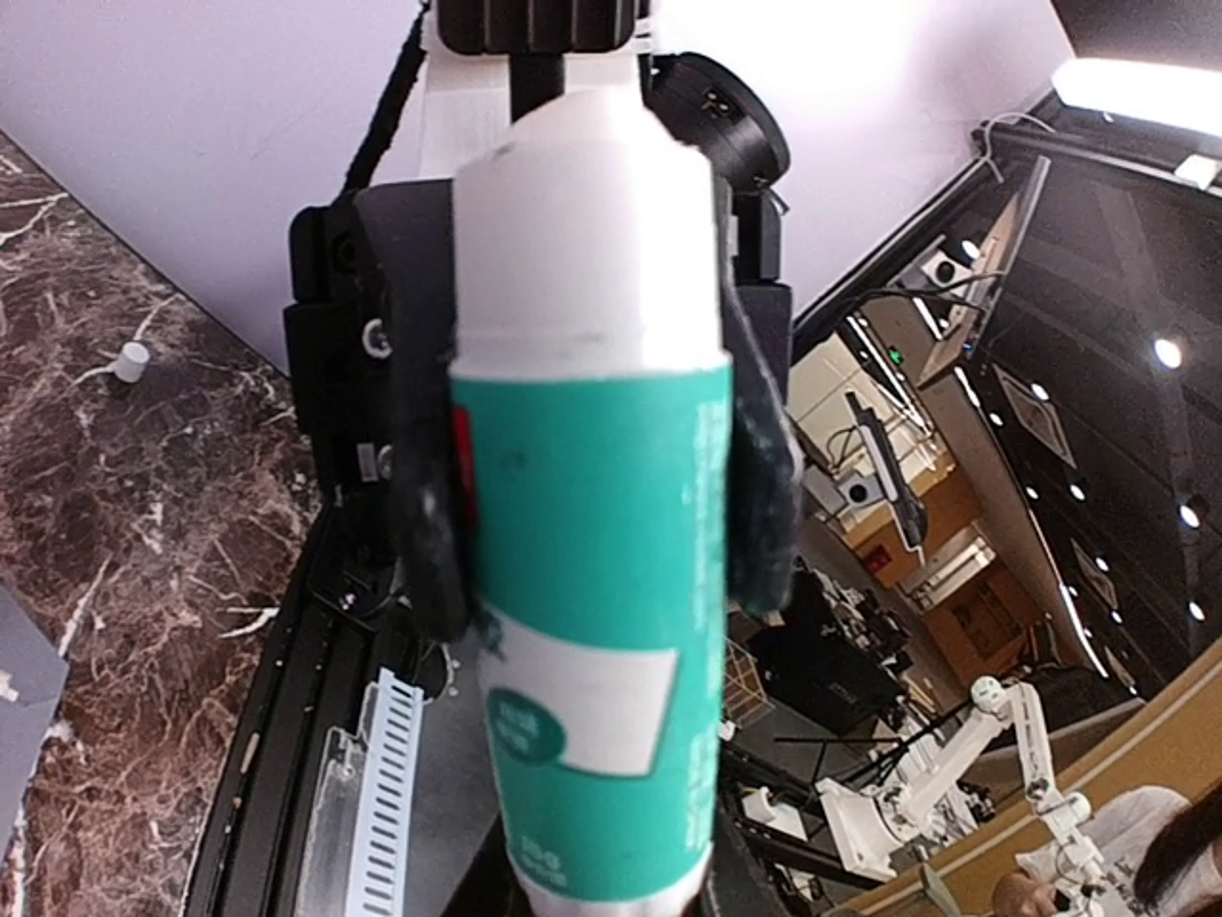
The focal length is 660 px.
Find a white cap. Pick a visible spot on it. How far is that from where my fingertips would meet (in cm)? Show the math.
Where the fingertips would meet: at (610, 808), depth ≈ 9.2 cm
White cap: at (583, 218), depth ≈ 4.4 cm
Ahead = object depth − fingertip depth = 4.4 − 9.2 = -4.8 cm
Right of the fingertips ≈ -0.3 cm
Down from the fingertips ≈ -7.1 cm
Distance = √(ahead² + right² + down²) = √((-4.8)² + (-0.3)² + (-7.1)²) = 8.6 cm
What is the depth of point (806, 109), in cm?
58.3
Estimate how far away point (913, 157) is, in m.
0.610
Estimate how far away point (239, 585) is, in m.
0.400
